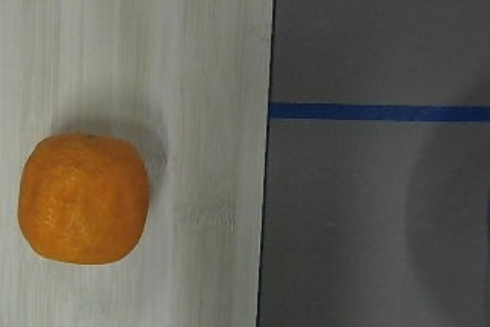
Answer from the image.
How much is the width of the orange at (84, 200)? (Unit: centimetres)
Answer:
7.0 centimetres
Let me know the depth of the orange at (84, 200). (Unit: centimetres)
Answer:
37.3 centimetres
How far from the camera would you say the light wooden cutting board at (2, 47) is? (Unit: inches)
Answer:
16.9 inches
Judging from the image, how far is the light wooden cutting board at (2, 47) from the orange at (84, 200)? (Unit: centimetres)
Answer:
11.9 centimetres
